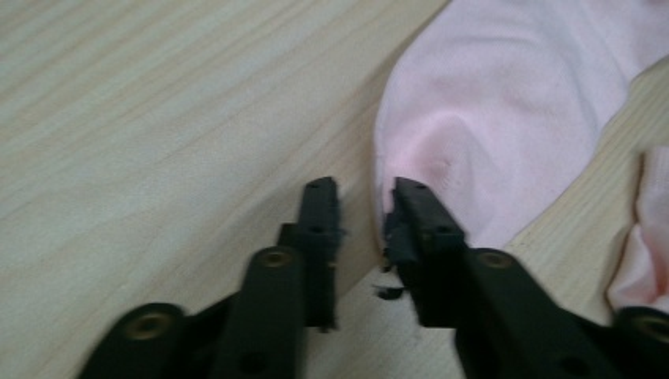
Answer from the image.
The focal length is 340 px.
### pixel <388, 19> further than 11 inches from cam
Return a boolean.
False

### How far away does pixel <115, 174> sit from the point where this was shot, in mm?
~109 millimeters

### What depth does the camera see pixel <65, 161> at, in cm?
~10.8 centimeters

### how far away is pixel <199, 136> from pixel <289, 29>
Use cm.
~5.2 centimeters

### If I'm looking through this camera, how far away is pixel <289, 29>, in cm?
~12.8 centimeters

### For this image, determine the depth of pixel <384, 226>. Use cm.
~10.1 centimeters

